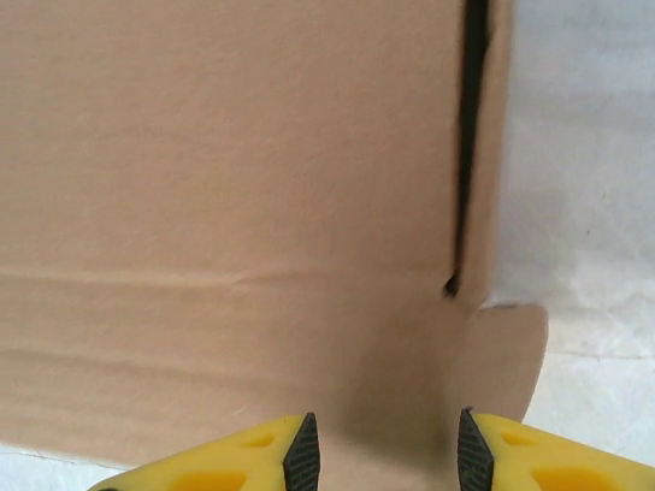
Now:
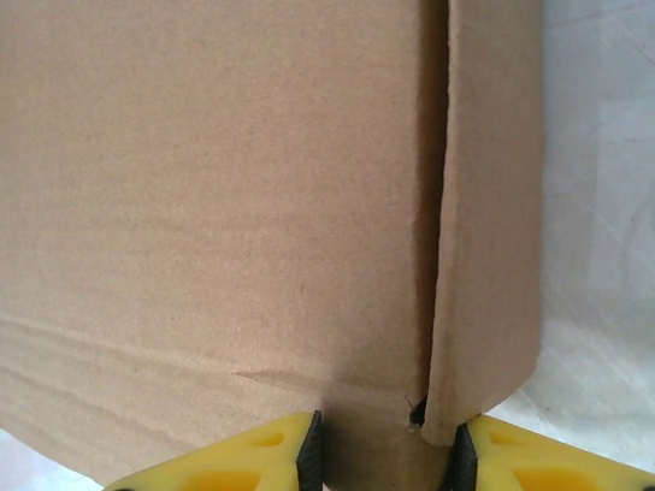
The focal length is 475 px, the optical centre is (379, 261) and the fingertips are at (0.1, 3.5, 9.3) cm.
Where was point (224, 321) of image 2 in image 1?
[228, 230]
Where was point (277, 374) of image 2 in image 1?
[292, 277]
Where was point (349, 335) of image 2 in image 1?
[382, 226]
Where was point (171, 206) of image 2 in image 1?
[164, 113]
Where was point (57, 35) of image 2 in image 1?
out of view
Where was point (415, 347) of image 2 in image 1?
[450, 230]
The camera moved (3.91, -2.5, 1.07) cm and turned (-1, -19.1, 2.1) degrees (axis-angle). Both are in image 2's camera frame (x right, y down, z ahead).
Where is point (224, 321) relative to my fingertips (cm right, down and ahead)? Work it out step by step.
Same point in image 1: (228, 230)
Lens distortion: small
Corrected for the turn = (228, 230) rotated by (1, 19.1, -2.1) degrees = (390, 226)
Parallax in x = 390 − 224 = 166 px
Pixels from centre = 390 − 379 = 11 px
Depth = (focal length × move right − pixels from centre × move ahead) / parallax = (475 × 3.91 − 11 × 1.07) / 166 = (1857.25 − 11.77) / 166 = 1845.48 / 166 = 11.1 cm
Right of the camera = (x − centre x) × depth / focal length = (224 − 379) × 11.1 / 475 = -3.6 cm
Down from the camera = (y − centre y) × depth / focal length = (321 − 261) × 11.1 / 475 = 1.4 cm
Offset = (right, down, depth) − fingertips = (-3.6, 1.4, 11.1) − (0.1, 3.5, 9.3) = (-3.7, -2.1, 1.8) cm
Would closing now pinch that exact spot? no
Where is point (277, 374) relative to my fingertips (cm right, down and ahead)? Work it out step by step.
Same point in image 1: (292, 277)
Lens distortion: small
Corrected for the turn = (292, 277) rotated by (1, 19.1, -2.1) degrees = (452, 269)
Parallax in x = 452 − 277 = 175 px
Pixels from centre = 452 − 379 = 73 px
Depth = (focal length × move right − pixels from centre × move ahead) / parallax = (475 × 3.91 − 73 × 1.07) / 175 = (1857.25 − 78.11) / 175 = 1779.14 / 175 = 10.2 cm
Right of the camera = (x − centre x) × depth / focal length = (277 − 379) × 10.2 / 475 = -2.2 cm
Down from the camera = (y − centre y) × depth / focal length = (374 − 261) × 10.2 / 475 = 2.4 cm
Offset = (right, down, depth) − fingertips = (-2.2, 2.4, 10.2) − (0.1, 3.5, 9.3) = (-2.3, -1.1, 0.9) cm
Would closing now pinch that exact spot? maybe
